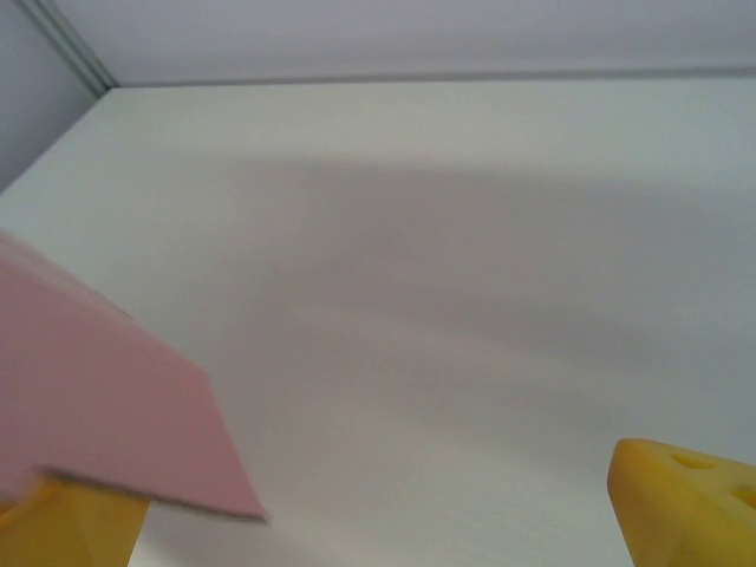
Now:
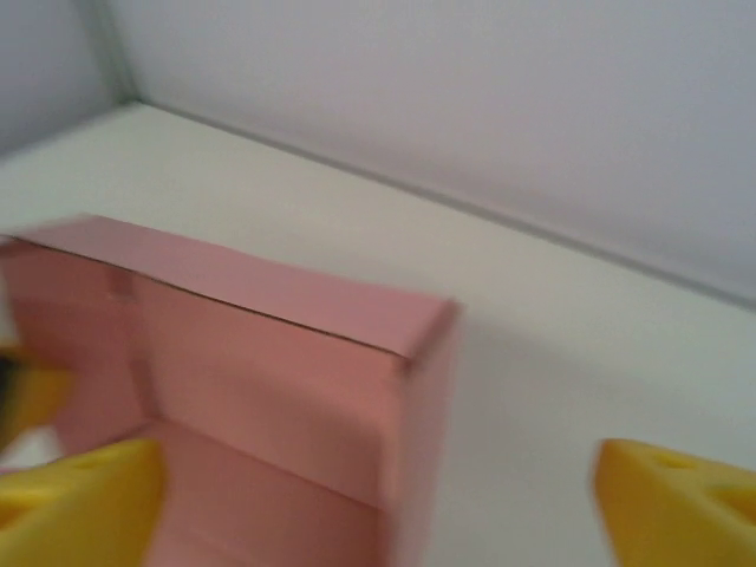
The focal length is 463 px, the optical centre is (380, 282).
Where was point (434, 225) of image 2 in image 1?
[385, 102]
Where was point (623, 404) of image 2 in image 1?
[579, 206]
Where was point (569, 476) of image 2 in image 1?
[529, 282]
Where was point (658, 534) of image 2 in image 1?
on the gripper
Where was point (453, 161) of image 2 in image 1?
[393, 33]
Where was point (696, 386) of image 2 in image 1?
[655, 167]
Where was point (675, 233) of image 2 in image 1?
[631, 22]
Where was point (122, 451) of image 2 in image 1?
on the gripper
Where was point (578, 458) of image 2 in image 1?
[536, 265]
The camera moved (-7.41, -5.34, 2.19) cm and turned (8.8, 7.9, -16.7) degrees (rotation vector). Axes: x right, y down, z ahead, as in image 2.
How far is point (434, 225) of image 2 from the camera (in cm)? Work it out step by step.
In image 1: (385, 102)
Lens distortion: small
Corrected for the turn = (385, 102) rotated by (-8.8, -7.9, 16.7) degrees = (362, 178)
Shift in x = 362 - 434 = -72 px
Pixels from centre = 362 - 380 = -18 px
Depth = (focal length × move right - pixels from centre × move ahead) / shift = (463 × (-7.41) - (-18) × 2.19) / (-72) = (-3430.83 - (-39.42)) / (-72) = -3391.41 / (-72) = 47.1 cm
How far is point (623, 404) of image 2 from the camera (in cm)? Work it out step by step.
In image 1: (579, 206)
Lens distortion: small
Corrected for the turn = (579, 206) rotated by (-8.8, -7.9, 16.7) degrees = (510, 327)
Shift in x = 510 - 623 = -113 px
Pixels from centre = 510 - 380 = 130 px
Depth = (focal length × move right - pixels from centre × move ahead) / shift = (463 × (-7.41) - 130 × 2.19) / (-113) = (-3430.83 - 284.7) / (-113) = -3715.53 / (-113) = 32.9 cm
